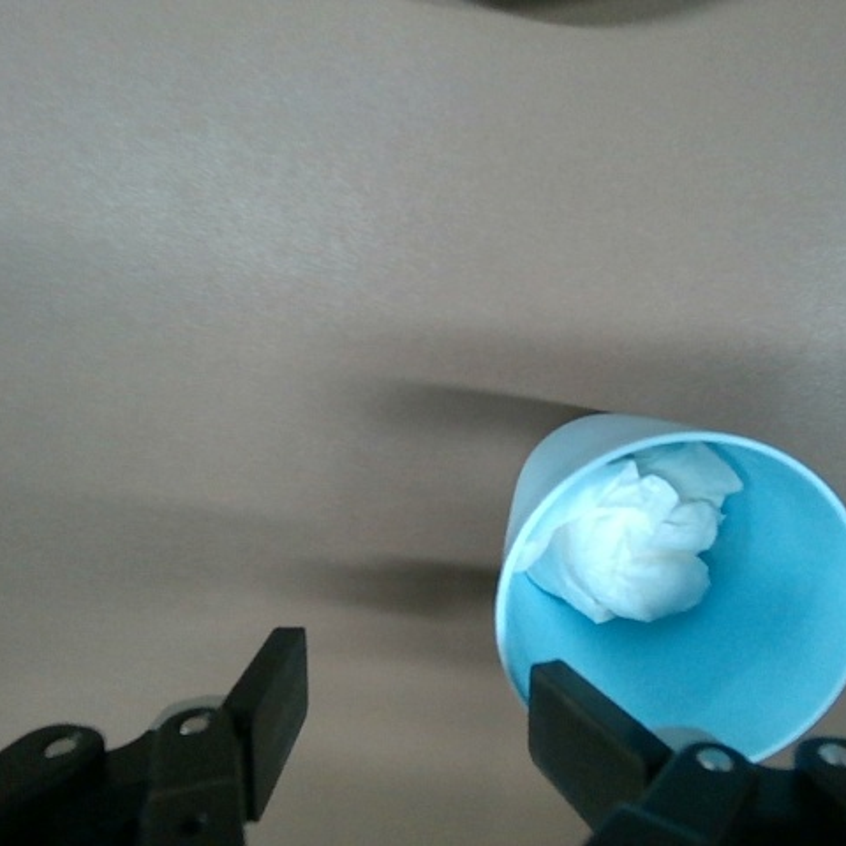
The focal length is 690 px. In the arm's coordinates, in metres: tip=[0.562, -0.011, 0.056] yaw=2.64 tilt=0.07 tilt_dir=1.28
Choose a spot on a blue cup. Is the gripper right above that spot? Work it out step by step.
Blue cup: at (746, 668)
Where the gripper would land: (433, 592)
Gap right in the image ≈ 0.078 m
Gap up in the image ≈ 0.003 m
Image right, in the arm's axes = (cos(yaw), sin(yaw)) = (cos(2.64), sin(2.64)) = (-0.877, 0.481)
Image up, in the arm's axes = (-sin(yaw), cos(yaw)) = (-0.481, -0.877)
Move = gap right × image right + gap up × image up = 0.078 × (-0.877, 0.481) + 0.003 × (-0.481, -0.877) = (-0.070, 0.035) m
New position = tip + move = (0.562, -0.011) + (-0.070, 0.035) = (0.492, 0.024) m
Length of the move = √((-0.070)² + 0.035²) = 0.078 m
Lined up (within 0.02 m)? 0.078 ≥ 0.02, so no
